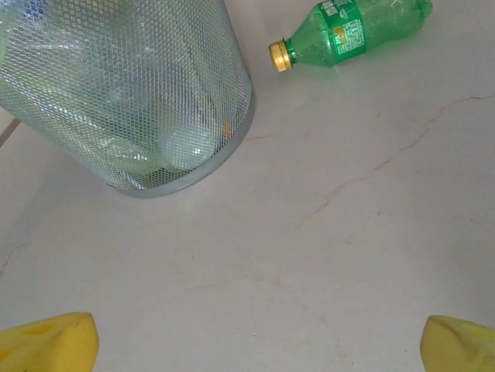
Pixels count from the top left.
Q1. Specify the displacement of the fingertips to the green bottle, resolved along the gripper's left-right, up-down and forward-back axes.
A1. 3.1in to the right, then 3.1in up, then 11.9in forward.

